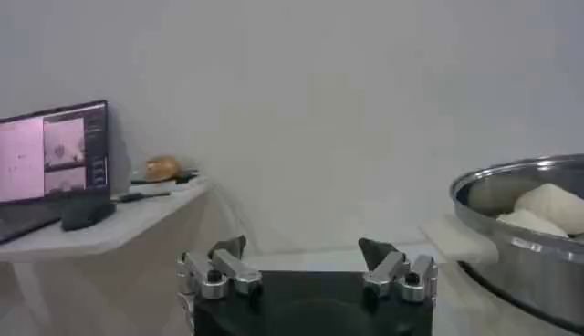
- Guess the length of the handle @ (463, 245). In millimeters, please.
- My estimate is 71 millimetres.
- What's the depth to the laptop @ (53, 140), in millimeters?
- It's 803 millimetres away.
